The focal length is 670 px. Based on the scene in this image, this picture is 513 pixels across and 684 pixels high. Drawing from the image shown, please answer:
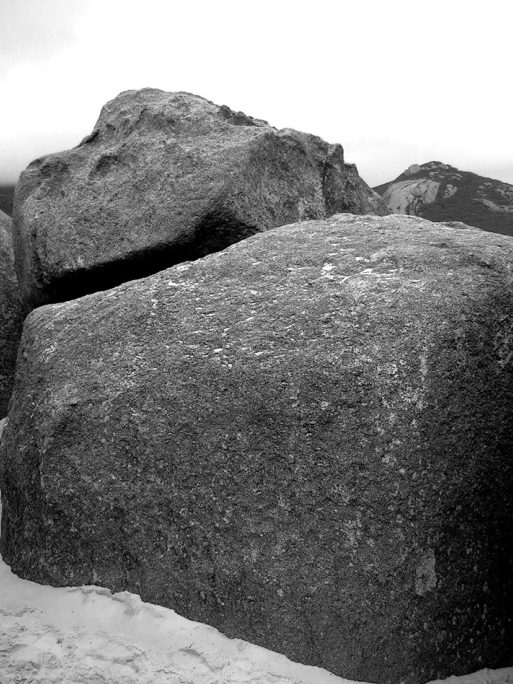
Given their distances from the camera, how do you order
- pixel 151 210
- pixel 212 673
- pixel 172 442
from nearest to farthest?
pixel 212 673 < pixel 172 442 < pixel 151 210

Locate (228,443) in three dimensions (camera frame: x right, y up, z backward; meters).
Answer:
(-0.16, -0.58, -3.81)

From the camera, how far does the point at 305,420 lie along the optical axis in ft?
12.2

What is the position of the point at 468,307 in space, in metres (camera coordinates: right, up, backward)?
(1.25, 0.20, -3.96)

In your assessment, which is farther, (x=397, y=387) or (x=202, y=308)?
(x=202, y=308)

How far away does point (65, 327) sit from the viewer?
15.7ft

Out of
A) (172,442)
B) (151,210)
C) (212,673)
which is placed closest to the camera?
(212,673)

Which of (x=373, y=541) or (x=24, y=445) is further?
(x=24, y=445)

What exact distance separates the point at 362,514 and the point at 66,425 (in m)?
1.94

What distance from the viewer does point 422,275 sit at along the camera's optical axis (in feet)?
13.8

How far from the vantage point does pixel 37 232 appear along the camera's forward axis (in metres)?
6.59

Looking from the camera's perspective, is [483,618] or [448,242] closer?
[483,618]

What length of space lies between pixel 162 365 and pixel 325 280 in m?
1.18

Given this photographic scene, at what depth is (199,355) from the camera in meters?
4.10

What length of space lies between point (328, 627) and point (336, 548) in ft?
1.31

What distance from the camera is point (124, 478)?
3.97 meters

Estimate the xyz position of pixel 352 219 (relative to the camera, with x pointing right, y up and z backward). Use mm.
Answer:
(751, 959, -5249)

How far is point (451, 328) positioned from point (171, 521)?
1.95 metres

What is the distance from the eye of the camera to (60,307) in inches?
199

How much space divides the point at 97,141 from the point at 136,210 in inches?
57.8

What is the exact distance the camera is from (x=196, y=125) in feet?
22.1

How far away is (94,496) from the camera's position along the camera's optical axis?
13.1ft

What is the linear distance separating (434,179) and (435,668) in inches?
618
